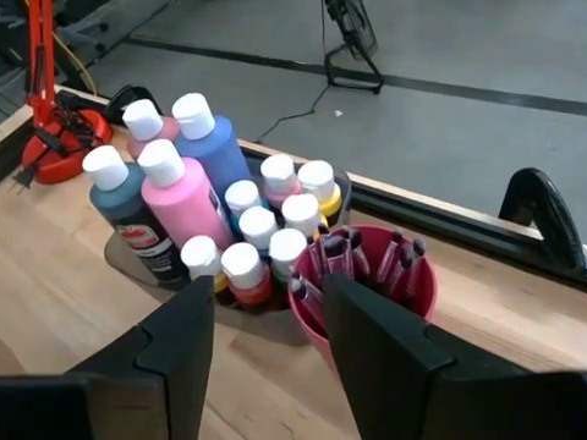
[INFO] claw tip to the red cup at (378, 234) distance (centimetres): 14.4
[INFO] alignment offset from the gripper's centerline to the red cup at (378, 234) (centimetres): right: 7.2, down: 3.4
